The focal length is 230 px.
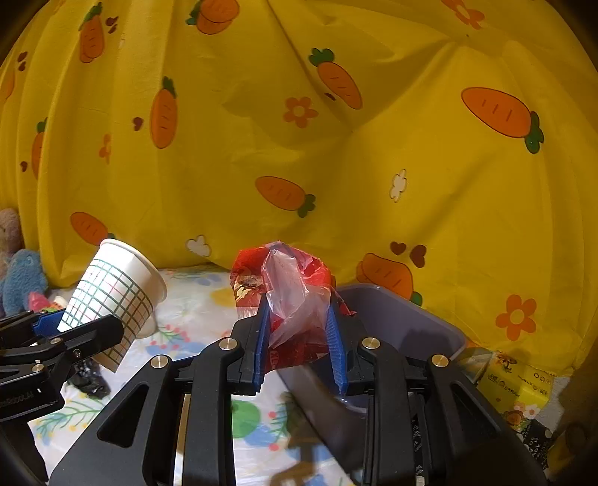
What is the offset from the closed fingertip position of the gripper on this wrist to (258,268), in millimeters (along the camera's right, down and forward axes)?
(-24, -22, 4)

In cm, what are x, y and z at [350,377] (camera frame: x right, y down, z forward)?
(1.8, 4.3, 6.5)

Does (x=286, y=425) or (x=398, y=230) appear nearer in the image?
(x=286, y=425)

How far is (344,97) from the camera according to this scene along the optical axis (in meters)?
0.456

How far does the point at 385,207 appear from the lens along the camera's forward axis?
1.564 ft

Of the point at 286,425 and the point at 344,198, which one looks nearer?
the point at 286,425

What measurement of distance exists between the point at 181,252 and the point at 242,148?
0.980 ft

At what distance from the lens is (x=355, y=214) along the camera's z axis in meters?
0.579

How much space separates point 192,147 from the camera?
0.465 m

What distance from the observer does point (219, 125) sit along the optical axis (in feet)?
1.663

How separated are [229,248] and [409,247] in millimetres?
420

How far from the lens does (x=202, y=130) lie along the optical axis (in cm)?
47.9

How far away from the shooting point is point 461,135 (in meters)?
0.292

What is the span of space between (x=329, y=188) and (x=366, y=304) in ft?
1.085

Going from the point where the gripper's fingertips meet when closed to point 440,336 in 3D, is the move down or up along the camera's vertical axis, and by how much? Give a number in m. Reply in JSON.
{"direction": "down", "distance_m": 0.102}

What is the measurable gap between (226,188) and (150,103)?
0.287 m

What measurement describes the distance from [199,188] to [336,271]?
43.7cm

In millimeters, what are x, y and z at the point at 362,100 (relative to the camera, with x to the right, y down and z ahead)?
(149, -329, 437)

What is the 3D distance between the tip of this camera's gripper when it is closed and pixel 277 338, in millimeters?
29

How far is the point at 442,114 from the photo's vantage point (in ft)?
1.024

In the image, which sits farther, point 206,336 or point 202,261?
point 202,261

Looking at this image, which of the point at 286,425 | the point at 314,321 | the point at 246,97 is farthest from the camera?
the point at 246,97

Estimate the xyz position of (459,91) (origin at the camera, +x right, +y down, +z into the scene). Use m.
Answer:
(0.286, -0.270, 0.262)

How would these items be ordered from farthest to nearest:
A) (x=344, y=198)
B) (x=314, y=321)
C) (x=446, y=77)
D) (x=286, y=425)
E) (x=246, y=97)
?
(x=344, y=198), (x=246, y=97), (x=446, y=77), (x=286, y=425), (x=314, y=321)

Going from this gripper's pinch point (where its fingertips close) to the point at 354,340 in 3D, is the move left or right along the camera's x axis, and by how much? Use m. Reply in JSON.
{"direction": "right", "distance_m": 0.021}

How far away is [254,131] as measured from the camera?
53.0 centimetres

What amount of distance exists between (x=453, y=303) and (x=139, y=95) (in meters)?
0.774
